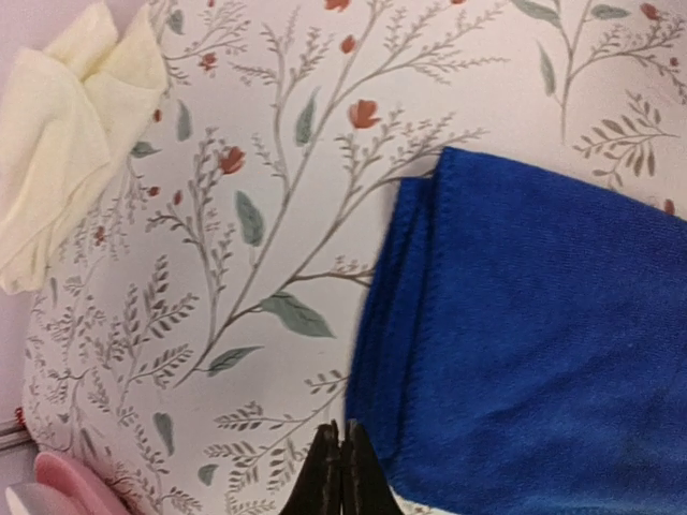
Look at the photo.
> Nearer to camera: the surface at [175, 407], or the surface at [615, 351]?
The surface at [615, 351].
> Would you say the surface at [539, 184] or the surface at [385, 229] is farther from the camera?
The surface at [385, 229].
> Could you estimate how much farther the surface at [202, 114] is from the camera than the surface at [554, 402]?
7.4 centimetres.
